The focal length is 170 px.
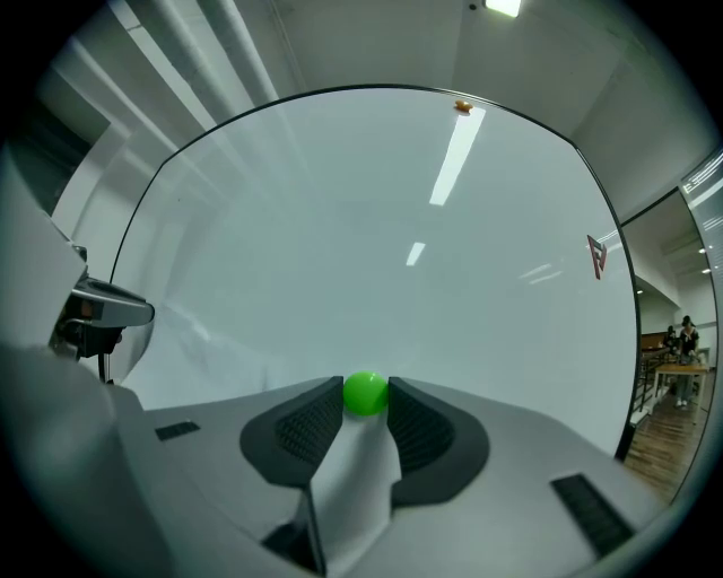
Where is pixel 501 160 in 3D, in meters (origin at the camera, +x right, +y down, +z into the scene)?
(0.160, -0.151, 0.137)

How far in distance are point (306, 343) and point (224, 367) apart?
0.272ft

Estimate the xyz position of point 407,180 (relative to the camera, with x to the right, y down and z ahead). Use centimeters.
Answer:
(4.0, -10.0, 13.7)

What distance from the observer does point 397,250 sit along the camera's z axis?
121 millimetres

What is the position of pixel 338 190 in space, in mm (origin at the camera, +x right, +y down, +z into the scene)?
(-23, -91, 141)

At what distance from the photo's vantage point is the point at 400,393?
3.66 inches

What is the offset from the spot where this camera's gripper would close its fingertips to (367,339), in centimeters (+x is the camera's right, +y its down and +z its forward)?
(1.0, -2.1, 0.2)

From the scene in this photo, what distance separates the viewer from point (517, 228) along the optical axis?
11.7 centimetres

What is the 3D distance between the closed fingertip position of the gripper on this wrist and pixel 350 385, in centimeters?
1.3

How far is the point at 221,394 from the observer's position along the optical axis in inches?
4.24

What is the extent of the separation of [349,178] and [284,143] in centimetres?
13.1

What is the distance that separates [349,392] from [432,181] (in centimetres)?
18.7

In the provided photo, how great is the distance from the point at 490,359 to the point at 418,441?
74 mm

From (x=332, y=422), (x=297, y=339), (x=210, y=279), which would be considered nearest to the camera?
(x=332, y=422)

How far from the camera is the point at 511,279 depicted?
108 millimetres

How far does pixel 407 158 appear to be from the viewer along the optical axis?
14.4cm

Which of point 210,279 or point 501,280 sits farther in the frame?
point 210,279

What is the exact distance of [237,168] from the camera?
172 mm

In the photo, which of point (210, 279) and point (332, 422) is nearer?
point (332, 422)

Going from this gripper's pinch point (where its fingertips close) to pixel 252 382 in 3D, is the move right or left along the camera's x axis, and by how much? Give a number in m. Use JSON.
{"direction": "left", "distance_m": 0.078}

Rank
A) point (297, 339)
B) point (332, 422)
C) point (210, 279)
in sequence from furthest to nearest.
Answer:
point (210, 279) → point (297, 339) → point (332, 422)

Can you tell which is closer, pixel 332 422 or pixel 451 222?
pixel 332 422

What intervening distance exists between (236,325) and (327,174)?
16.1 centimetres

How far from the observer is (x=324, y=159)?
15.4cm

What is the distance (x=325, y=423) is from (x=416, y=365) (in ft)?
0.22

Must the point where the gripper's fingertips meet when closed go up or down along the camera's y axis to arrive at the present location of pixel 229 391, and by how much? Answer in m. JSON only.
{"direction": "down", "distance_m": 0.031}

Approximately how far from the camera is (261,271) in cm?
12.9
